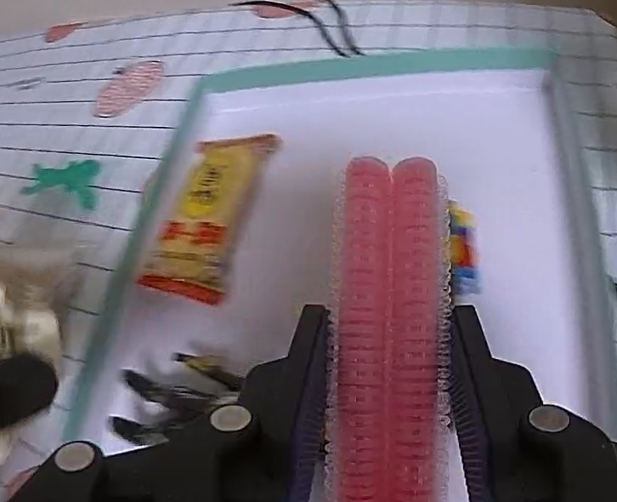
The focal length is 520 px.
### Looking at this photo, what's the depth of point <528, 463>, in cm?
7.3 cm.

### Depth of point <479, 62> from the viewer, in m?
0.283 m.

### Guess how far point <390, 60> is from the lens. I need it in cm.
29.8 cm.

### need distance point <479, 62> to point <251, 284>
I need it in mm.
183 mm.

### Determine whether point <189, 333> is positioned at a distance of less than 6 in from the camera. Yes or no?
No.

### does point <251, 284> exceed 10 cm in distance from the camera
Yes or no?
Yes.

